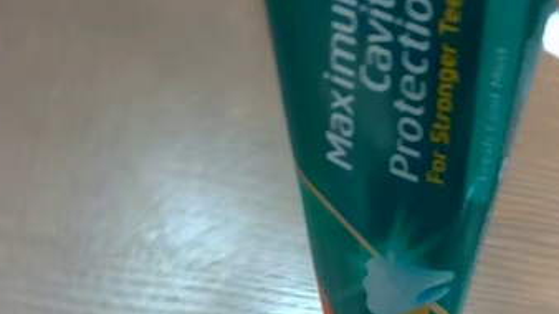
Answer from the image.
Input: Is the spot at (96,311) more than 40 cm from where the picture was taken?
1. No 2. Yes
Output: 1
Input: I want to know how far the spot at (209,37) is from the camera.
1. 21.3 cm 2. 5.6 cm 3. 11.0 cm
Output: 1
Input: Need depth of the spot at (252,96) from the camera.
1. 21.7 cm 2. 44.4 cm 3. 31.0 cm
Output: 1
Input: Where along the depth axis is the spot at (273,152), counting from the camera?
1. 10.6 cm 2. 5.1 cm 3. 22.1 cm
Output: 3
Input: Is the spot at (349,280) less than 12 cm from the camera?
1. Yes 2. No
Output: 1
